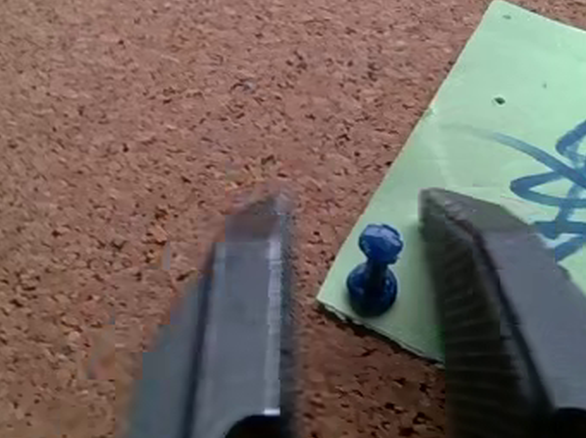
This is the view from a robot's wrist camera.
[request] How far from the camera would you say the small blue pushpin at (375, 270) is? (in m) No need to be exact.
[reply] The small blue pushpin at (375, 270) sits about 0.10 metres away.
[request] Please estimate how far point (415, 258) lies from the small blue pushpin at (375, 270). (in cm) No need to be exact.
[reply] Roughly 1 centimetre.
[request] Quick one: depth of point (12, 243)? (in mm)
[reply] Looks like 109 millimetres.
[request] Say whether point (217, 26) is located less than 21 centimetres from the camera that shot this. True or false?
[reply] True
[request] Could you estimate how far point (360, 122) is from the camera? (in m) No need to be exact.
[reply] Roughly 0.12 metres from the viewpoint.
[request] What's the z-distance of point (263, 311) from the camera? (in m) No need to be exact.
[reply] Approximately 0.07 metres.
